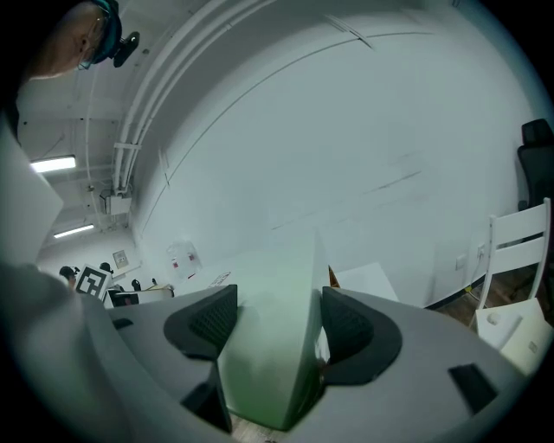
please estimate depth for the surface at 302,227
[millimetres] Approximately 829 mm.
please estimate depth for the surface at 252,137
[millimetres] Approximately 828 mm.
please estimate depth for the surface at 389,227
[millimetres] Approximately 621 mm.
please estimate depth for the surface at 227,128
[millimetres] Approximately 891 mm.
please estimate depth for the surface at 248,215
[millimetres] Approximately 976 mm.
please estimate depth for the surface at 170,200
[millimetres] Approximately 1445 mm.
